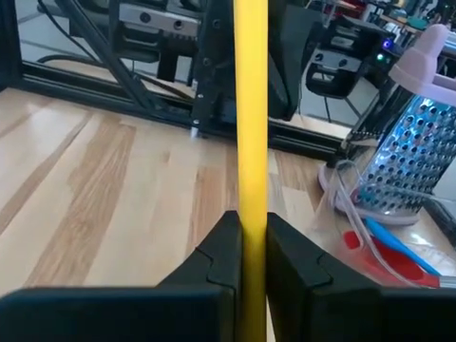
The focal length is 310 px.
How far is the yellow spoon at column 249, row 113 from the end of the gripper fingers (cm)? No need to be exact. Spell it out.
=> Four centimetres.
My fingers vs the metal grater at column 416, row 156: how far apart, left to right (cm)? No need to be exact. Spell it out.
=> Right twenty-four centimetres.
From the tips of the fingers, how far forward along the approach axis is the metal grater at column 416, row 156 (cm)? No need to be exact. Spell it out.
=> Twenty-eight centimetres.
